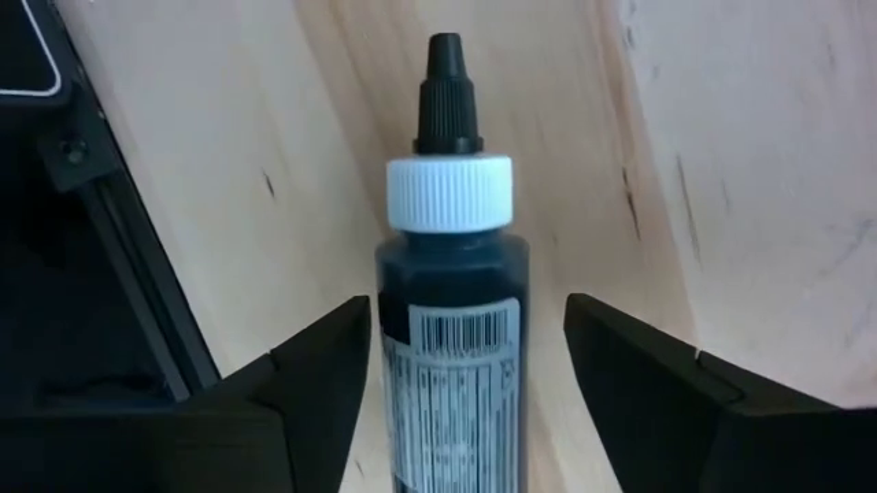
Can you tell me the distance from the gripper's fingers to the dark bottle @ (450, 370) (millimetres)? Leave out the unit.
22

